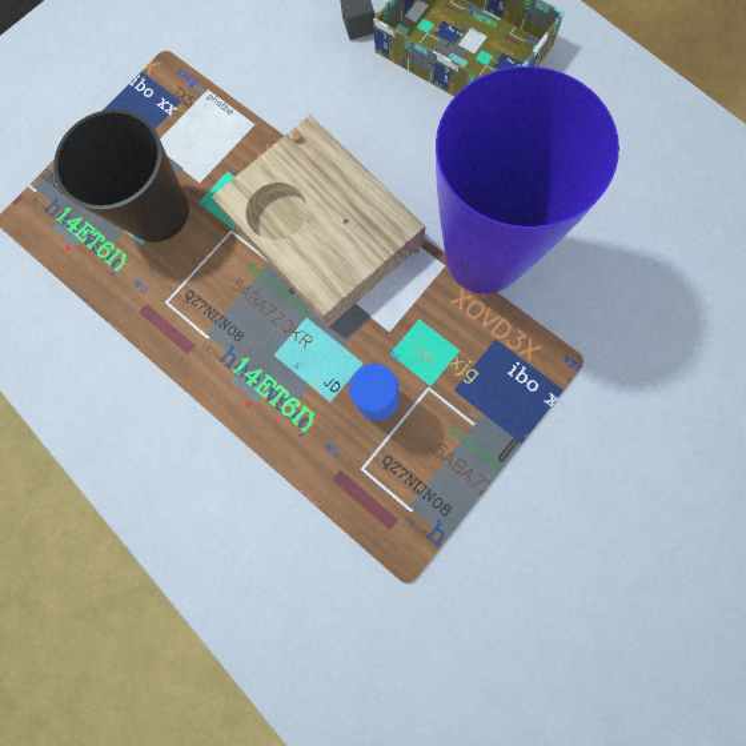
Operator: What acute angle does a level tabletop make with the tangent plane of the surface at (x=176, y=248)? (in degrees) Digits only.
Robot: 0
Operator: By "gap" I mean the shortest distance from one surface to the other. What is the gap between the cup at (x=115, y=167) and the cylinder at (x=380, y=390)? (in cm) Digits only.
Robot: 20
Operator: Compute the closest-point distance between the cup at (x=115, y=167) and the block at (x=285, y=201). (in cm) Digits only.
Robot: 3
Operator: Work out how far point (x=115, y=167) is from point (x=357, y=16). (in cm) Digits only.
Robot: 25
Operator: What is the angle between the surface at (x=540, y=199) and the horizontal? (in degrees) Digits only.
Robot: 82
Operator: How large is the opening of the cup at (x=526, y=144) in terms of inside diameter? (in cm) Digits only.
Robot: 10
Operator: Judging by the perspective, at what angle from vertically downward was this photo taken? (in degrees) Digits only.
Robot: 12
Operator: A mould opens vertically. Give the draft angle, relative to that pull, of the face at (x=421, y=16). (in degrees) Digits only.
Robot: 90
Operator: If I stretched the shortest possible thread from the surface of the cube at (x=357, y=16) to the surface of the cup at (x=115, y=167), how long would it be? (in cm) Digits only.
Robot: 20
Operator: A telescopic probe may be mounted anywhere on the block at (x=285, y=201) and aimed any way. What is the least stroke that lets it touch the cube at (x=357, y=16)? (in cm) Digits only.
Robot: 10
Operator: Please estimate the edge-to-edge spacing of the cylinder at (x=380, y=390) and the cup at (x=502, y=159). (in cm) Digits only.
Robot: 9
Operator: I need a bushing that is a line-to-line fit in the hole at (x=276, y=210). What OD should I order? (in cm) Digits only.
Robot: 5
